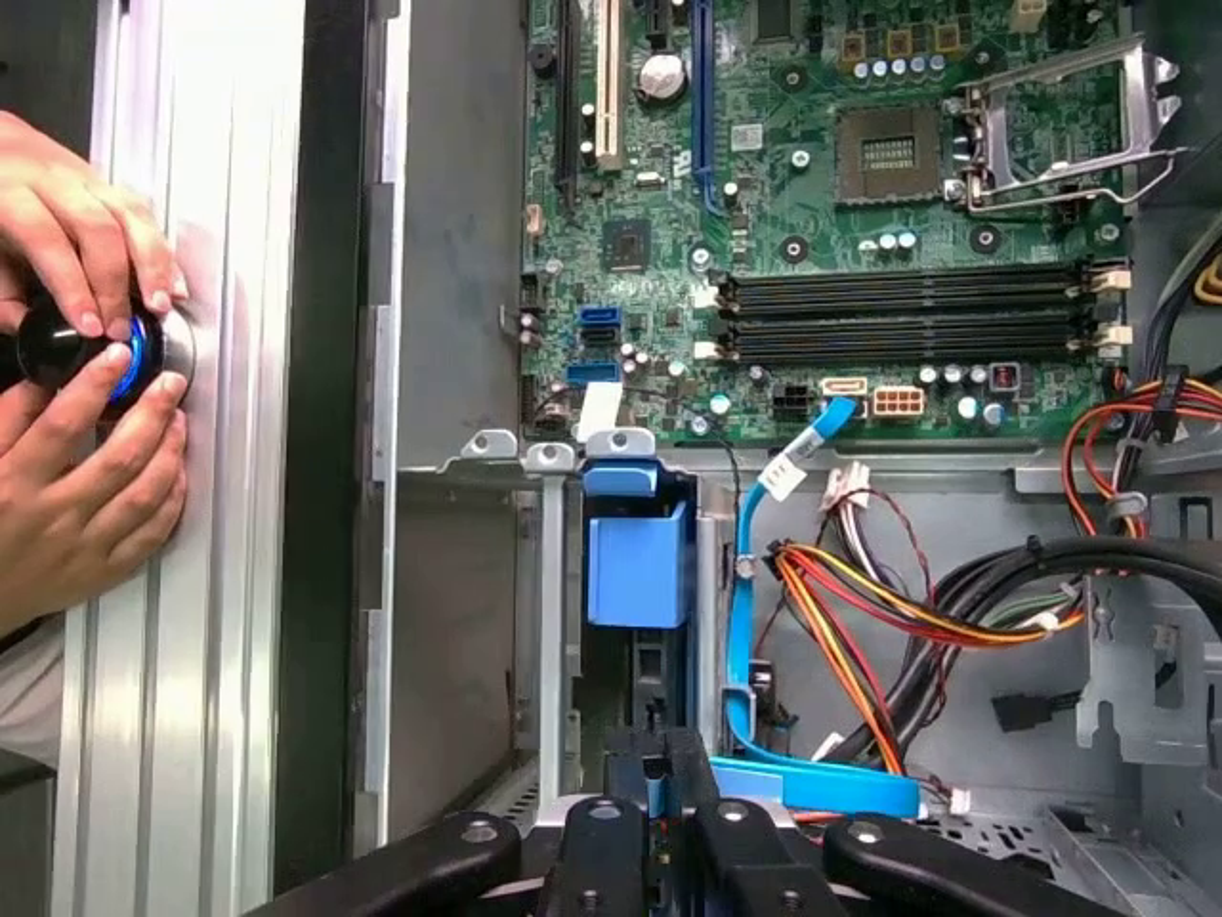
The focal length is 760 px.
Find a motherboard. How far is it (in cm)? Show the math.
Position in the image: (783, 220)
Endpoints: (526, 222), (1123, 222)
Size in pixels = 1123 - 526 = 597 px
Actual size: about 24.4 cm
Distance from the camera = focal length * actual size / size in pixels = 760 * 24.4 / 597 = 31.1 cm
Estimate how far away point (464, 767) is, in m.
0.28
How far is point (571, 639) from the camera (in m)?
0.19
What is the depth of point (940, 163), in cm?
30.7
